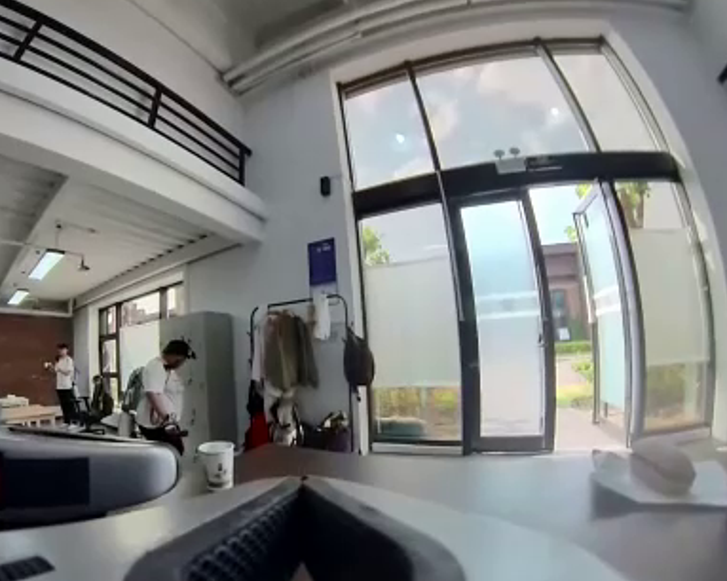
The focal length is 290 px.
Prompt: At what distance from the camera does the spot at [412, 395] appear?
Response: Estimated at 269.9 centimetres.

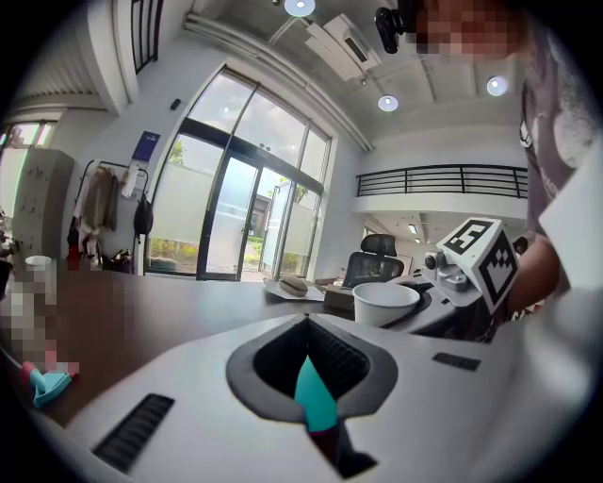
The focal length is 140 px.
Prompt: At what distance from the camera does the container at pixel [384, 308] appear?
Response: Estimated at 11.3 centimetres.

